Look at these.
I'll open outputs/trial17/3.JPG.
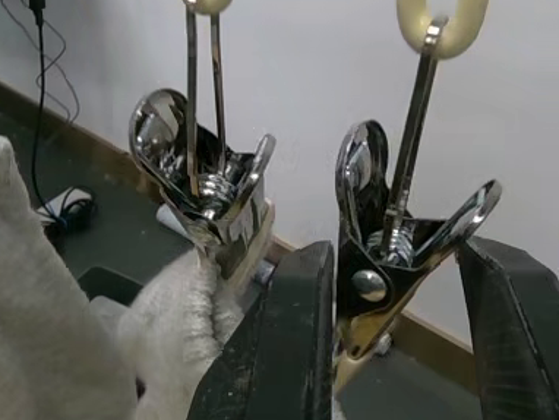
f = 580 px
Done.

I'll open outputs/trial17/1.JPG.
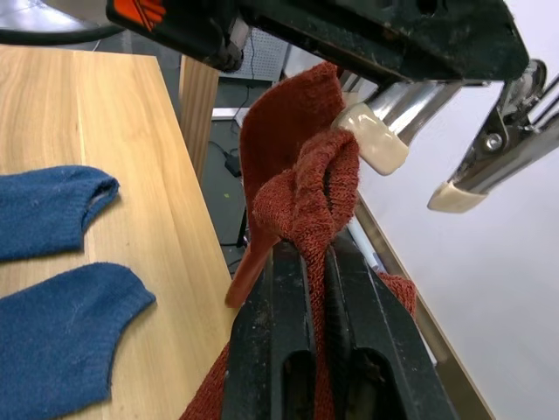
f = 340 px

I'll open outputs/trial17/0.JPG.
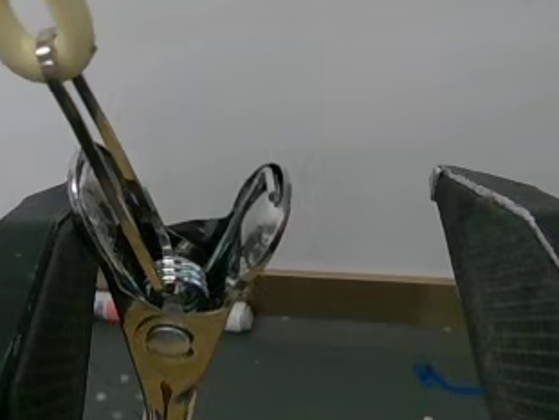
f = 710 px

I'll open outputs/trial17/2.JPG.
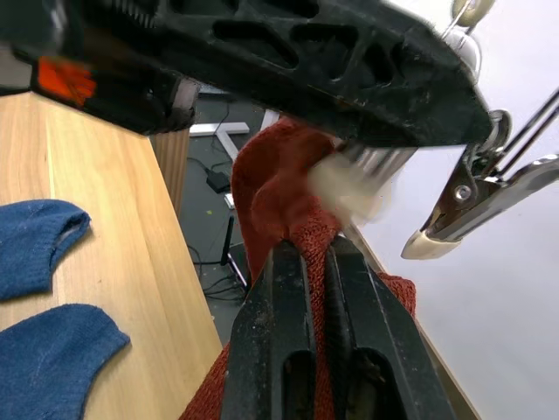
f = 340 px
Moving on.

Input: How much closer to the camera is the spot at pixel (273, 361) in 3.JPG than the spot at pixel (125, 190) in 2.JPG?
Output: 10.8 in
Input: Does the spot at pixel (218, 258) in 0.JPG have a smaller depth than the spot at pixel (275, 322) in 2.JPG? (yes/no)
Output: No
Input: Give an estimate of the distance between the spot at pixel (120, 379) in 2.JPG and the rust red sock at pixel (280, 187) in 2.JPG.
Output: ~8.0 in
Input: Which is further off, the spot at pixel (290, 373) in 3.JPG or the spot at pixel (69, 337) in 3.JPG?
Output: The spot at pixel (69, 337) in 3.JPG
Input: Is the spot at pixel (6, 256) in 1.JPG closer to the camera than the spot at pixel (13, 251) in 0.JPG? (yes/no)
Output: No
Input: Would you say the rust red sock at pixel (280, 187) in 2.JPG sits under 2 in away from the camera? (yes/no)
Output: No
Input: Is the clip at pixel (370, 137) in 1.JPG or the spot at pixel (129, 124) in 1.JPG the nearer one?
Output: The clip at pixel (370, 137) in 1.JPG
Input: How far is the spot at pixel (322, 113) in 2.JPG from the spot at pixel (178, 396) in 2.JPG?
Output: ~9.1 in
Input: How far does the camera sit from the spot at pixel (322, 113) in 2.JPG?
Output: ~2.6 in
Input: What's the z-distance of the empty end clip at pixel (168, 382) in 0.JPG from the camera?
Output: ~4.6 in
